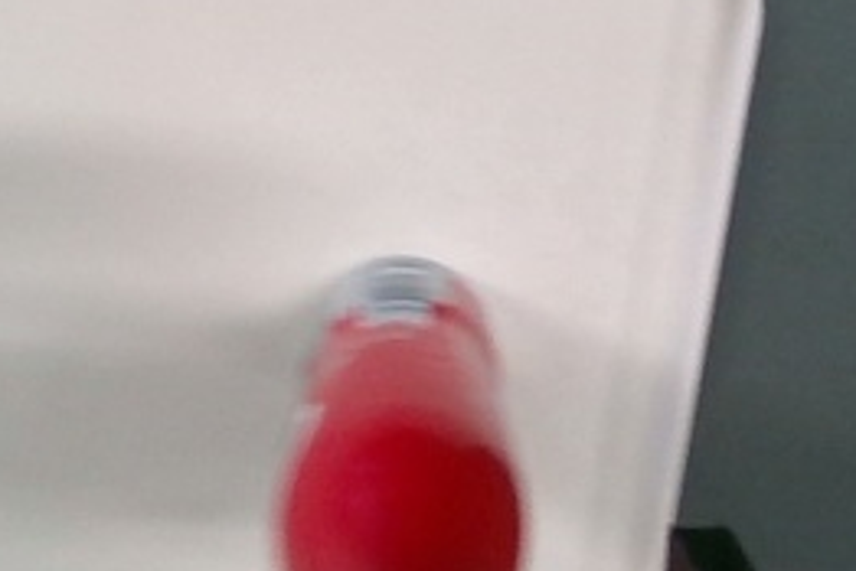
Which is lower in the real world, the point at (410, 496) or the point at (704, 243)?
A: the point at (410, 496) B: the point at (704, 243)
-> B
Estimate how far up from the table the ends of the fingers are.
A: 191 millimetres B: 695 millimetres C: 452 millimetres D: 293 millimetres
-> A
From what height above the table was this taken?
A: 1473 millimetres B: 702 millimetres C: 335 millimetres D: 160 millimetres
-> C
